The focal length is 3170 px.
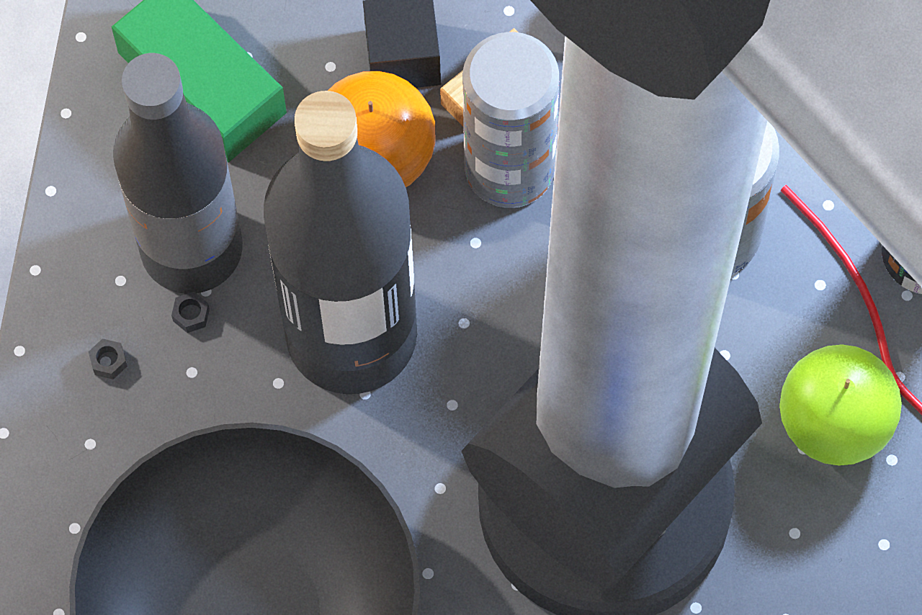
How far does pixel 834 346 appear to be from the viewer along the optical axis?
1770mm

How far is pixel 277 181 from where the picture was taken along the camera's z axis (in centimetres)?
164.1

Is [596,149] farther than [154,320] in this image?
No

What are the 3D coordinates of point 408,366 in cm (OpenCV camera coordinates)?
(-3.0, 3.4, 181.9)

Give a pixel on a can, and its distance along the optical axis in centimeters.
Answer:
(510, 119), 173.1 centimeters

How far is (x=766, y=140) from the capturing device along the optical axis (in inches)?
68.25

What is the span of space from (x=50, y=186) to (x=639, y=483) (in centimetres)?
44.0

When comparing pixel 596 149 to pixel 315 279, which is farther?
pixel 315 279

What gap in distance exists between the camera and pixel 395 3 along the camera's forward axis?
185.5 cm

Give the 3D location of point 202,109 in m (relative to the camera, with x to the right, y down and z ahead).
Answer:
(-0.149, -0.115, 1.834)

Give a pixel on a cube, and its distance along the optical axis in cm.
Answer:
(403,39), 184.7 cm

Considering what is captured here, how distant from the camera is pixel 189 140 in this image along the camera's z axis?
1.681 m

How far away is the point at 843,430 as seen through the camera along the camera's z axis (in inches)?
68.71

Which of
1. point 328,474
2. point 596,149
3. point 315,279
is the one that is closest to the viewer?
point 596,149

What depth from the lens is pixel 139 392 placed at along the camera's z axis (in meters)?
1.815

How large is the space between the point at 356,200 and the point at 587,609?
28.2 cm

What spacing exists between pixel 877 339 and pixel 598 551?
0.908 feet

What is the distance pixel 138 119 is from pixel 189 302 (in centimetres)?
20.6

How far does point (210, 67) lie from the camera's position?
1.844 m
